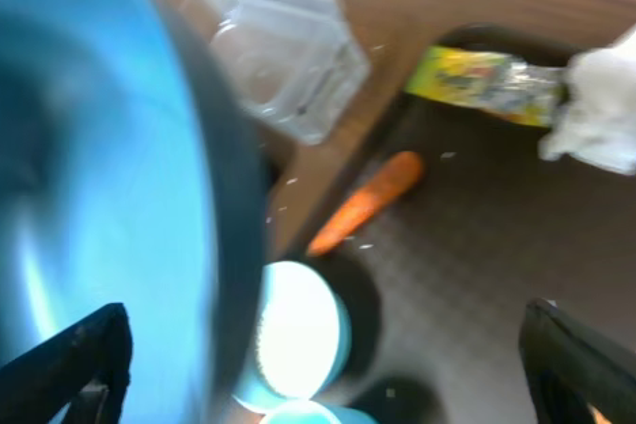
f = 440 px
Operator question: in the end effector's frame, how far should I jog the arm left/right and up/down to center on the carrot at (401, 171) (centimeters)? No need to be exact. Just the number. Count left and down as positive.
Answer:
[-6, 9]
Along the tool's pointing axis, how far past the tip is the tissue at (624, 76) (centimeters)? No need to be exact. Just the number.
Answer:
26
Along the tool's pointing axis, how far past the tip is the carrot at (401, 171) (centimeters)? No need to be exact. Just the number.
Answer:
28
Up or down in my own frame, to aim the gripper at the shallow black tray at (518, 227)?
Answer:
down
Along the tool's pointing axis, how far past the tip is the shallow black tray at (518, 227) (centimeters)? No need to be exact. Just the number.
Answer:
23
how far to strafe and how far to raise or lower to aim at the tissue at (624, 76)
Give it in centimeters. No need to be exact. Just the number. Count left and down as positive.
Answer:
[-22, 0]
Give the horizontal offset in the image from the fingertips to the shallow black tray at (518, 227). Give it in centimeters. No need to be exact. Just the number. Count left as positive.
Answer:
-15
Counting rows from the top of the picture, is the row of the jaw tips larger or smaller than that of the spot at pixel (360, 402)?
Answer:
smaller
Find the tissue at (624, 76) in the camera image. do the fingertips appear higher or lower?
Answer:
lower
